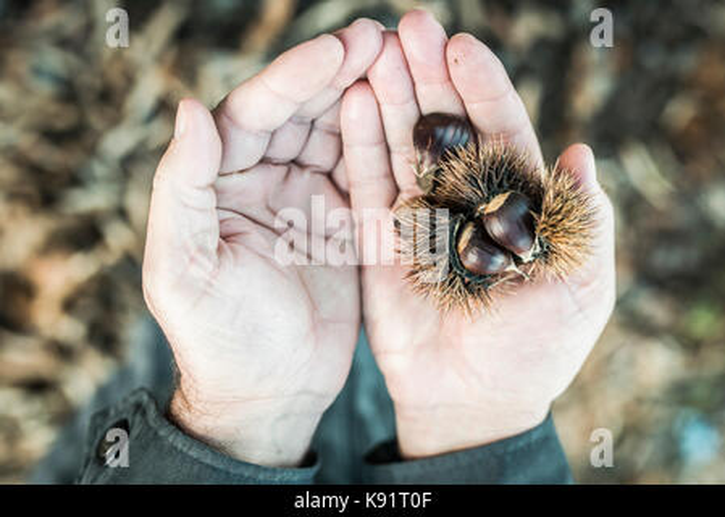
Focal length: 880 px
I want to know how far the spiny husk located at (464, 204) is from the camera. Give it in centimetres. Number only.
Answer: 36.6
What distance separates the shiny brown chestnut located at (438, 142) from the camera in centimetres? Number only.
Answer: 36.7
Give me the depth of point (260, 343). Give it in centimetres. Number only.
Answer: 35.7
Depth estimate for point (215, 314), please. Give it in centimetres. Number only.
Answer: 34.5
